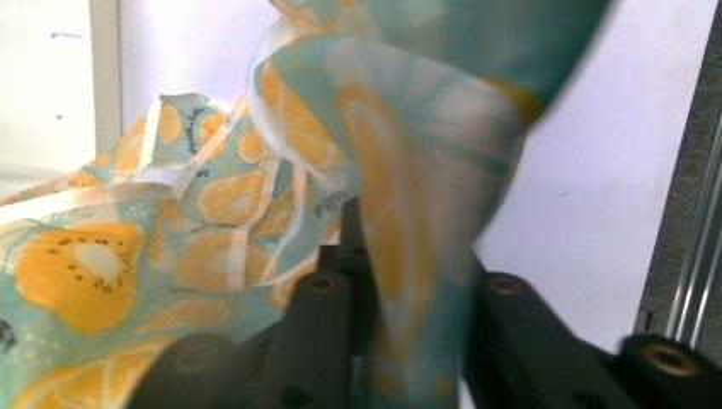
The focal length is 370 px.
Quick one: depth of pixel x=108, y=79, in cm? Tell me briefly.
Around 29.3 centimeters.
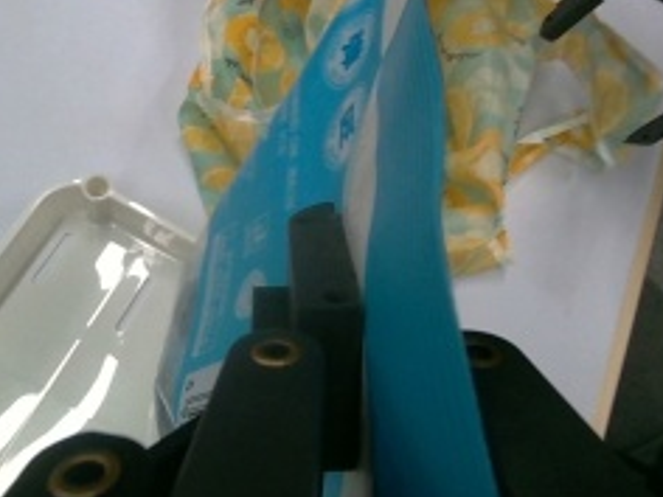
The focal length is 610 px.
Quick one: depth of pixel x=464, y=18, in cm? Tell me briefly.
Around 39.8 centimeters.
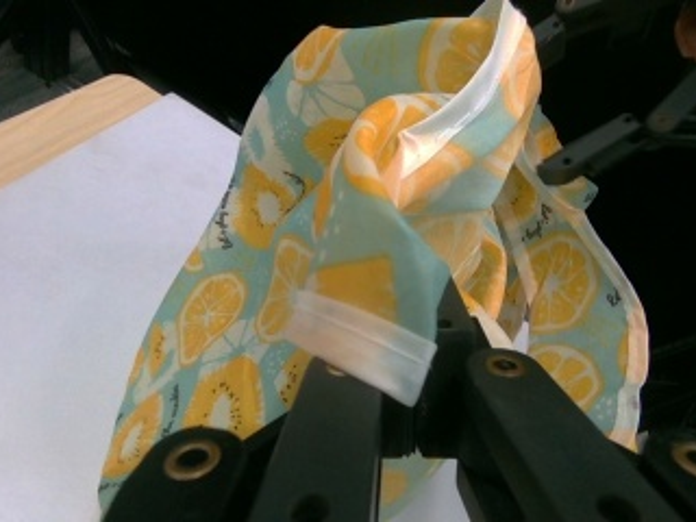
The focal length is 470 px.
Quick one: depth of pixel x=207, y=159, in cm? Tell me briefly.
Around 49.7 centimeters.
